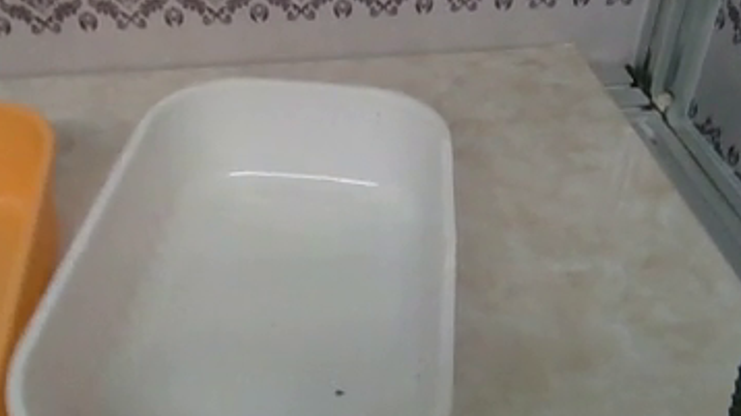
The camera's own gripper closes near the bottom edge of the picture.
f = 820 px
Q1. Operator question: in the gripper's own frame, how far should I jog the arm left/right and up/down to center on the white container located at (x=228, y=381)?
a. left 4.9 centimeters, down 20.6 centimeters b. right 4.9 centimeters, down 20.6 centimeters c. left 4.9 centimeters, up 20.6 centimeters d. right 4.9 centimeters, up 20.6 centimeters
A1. a.

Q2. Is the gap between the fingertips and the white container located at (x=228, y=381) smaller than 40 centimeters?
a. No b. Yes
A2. b.

